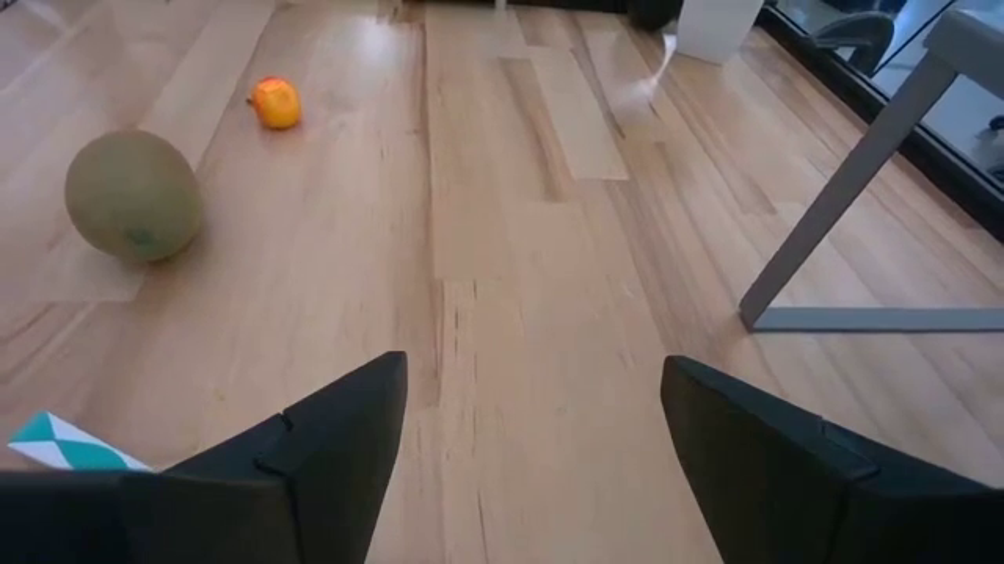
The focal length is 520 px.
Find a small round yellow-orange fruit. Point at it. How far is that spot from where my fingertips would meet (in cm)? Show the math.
Where the fingertips would meet: at (549, 373), depth ≈ 10.9 cm
Small round yellow-orange fruit: at (273, 101), depth ≈ 32.4 cm
Forward = object depth - fingertip depth = 32.4 - 10.9 = 21.5 cm
Right of the fingertips ≈ -15.3 cm
Down from the fingertips ≈ -13.5 cm
Total distance = √(forward² + right² + down²) = √(21.5² + (-15.3)² + (-13.5)²) = 29.6 cm
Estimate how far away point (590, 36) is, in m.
0.507
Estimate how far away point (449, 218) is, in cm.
29.9
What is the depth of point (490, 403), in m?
0.221
